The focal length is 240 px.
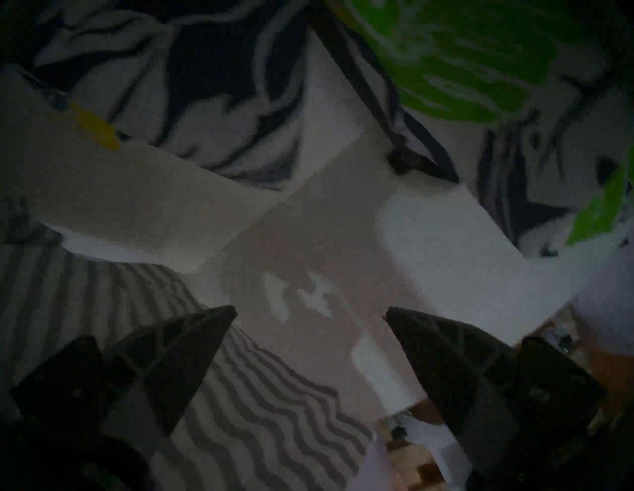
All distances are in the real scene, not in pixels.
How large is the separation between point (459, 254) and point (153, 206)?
0.578m

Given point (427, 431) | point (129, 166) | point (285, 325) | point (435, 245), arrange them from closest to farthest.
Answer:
point (129, 166), point (435, 245), point (285, 325), point (427, 431)

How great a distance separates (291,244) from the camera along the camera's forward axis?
57.1 centimetres

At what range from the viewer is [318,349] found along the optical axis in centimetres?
48.1

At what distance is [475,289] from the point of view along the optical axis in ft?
1.278

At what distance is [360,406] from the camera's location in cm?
41.8

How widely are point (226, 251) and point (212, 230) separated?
0.327 ft

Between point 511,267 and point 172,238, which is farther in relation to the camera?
point 172,238

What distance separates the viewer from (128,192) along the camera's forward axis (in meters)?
0.383

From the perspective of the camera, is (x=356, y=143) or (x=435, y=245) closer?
(x=435, y=245)

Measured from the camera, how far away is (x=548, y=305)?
33.0 cm

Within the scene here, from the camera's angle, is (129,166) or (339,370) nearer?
(129,166)

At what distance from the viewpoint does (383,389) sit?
41.0cm

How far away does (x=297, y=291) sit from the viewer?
0.534 metres

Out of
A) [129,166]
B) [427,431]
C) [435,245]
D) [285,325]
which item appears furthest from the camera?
[427,431]

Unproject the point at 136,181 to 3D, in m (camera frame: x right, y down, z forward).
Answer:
(-0.301, -0.104, 0.376)

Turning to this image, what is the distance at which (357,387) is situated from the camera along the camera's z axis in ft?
1.409

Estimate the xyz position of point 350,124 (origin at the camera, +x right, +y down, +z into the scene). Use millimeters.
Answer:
(78, -250, 497)

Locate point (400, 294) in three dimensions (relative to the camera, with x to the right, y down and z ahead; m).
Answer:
(0.162, 0.098, 0.441)

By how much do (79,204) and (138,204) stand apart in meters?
0.102

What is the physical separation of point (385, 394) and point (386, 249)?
270 mm

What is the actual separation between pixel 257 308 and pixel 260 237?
17.7 centimetres

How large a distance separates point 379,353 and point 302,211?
13.81 inches
